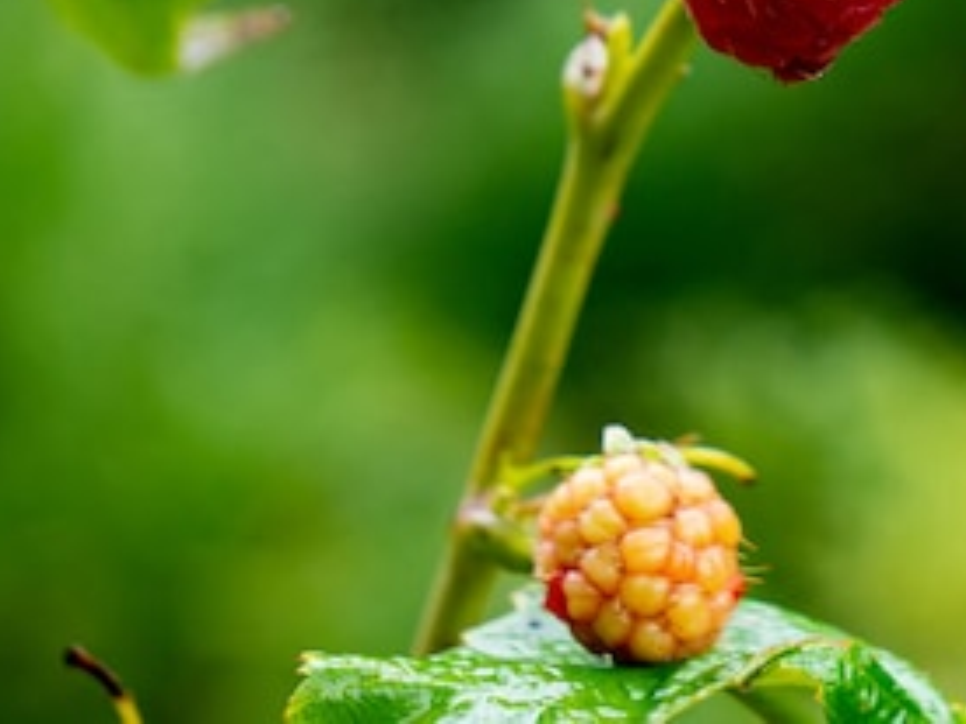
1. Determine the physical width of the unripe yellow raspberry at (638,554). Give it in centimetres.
about 1.3 cm
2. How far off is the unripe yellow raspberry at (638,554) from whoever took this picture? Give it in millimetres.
about 248 mm
